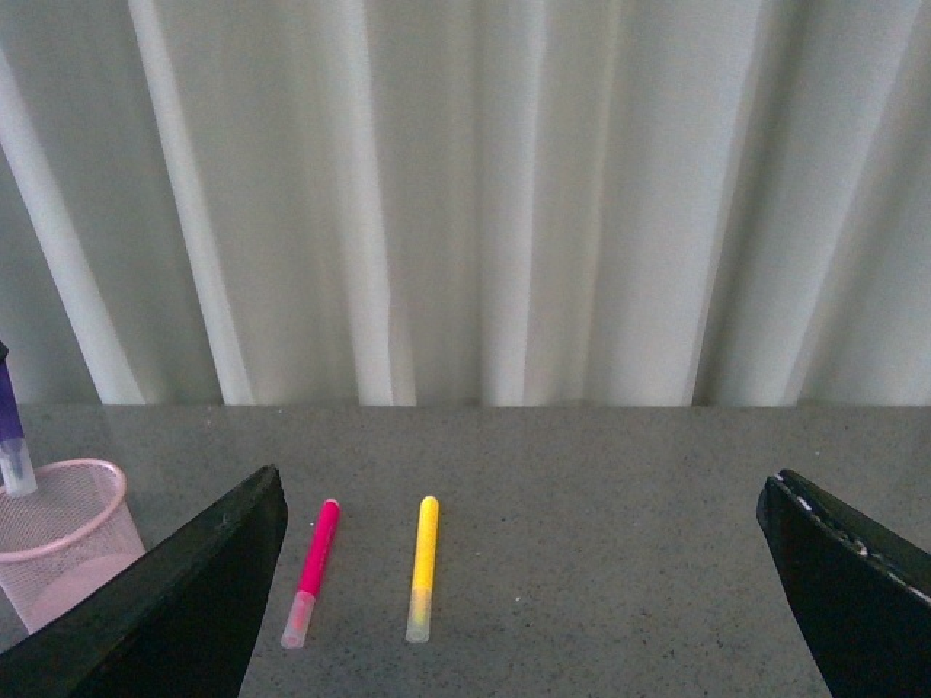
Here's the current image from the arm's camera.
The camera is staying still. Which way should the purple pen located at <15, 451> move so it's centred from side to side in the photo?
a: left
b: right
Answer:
b: right
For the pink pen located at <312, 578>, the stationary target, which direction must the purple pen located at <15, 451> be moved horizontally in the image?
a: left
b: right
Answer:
b: right
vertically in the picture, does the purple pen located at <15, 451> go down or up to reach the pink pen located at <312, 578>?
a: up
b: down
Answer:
b: down
